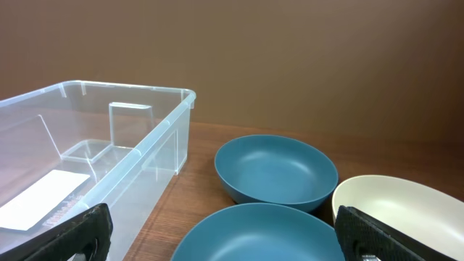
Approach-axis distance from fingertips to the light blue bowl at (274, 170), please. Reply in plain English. 303 mm from the fingertips.
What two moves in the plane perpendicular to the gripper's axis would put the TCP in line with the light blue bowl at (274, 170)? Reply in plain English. The in-plane displacement from the gripper axis to the light blue bowl at (274, 170) amounts to 83 mm to the right and 185 mm down.
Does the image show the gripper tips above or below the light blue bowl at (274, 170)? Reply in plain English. In the image, the gripper tips are below the light blue bowl at (274, 170).
